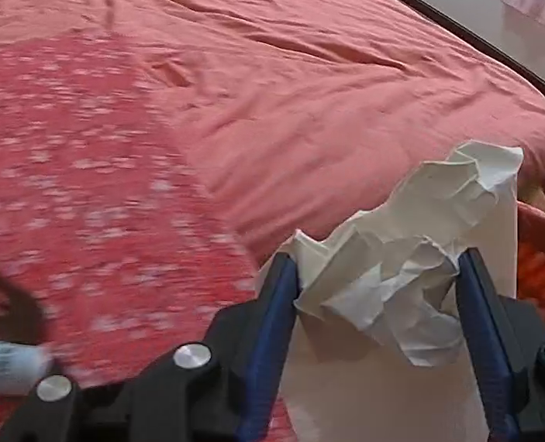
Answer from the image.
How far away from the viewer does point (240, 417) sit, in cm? 7.2cm
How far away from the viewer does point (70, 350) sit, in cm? 22.8cm
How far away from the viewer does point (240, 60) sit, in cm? 97.6cm
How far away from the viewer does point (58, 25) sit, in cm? 96.8cm
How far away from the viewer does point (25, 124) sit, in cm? 33.9cm
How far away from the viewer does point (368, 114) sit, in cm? 88.4cm
